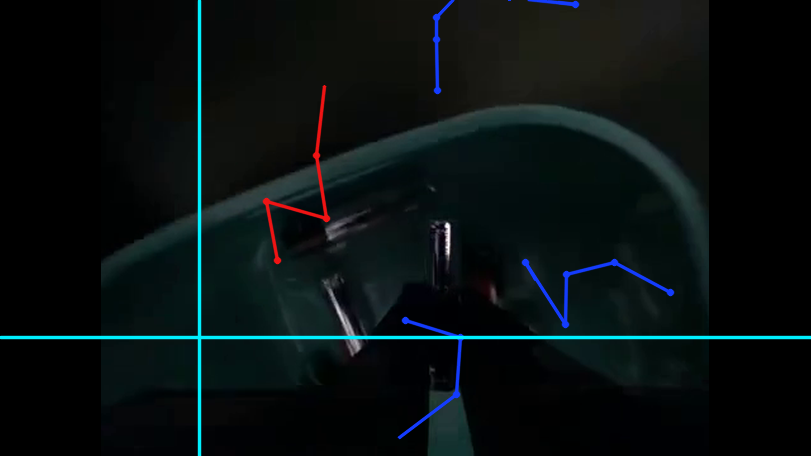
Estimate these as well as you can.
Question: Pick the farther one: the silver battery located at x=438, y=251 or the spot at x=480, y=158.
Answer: The spot at x=480, y=158

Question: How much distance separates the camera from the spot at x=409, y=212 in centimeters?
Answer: 12.8 cm

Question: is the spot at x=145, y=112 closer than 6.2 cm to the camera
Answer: No

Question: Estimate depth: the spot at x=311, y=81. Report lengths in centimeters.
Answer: 11.4 cm

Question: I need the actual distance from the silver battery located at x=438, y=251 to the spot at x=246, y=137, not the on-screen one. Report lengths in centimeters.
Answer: 6.6 cm

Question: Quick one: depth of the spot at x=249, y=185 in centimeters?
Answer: 12.3 cm

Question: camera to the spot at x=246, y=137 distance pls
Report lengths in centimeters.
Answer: 11.8 cm

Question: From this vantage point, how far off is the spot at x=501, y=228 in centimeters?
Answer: 13.1 cm

